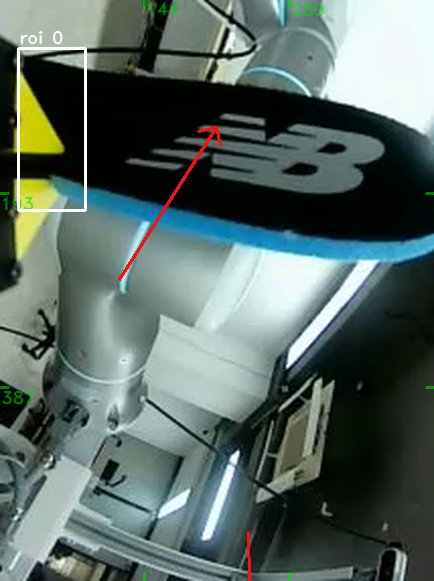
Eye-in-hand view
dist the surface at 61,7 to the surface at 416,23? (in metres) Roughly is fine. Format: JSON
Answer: {"value_m": 2.4}
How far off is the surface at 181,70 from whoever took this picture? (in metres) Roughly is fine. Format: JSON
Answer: {"value_m": 3.1}
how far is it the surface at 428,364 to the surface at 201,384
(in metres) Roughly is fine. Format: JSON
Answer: {"value_m": 2.6}
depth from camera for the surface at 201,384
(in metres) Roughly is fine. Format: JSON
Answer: {"value_m": 5.2}
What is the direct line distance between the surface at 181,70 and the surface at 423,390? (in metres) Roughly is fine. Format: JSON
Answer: {"value_m": 3.6}
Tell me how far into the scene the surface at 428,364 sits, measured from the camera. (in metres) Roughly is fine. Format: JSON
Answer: {"value_m": 3.7}
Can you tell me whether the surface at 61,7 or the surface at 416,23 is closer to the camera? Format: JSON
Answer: {"value": "surface at 61,7"}
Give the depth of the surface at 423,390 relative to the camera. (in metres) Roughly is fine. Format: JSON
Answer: {"value_m": 3.6}
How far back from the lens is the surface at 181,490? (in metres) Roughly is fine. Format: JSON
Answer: {"value_m": 6.7}
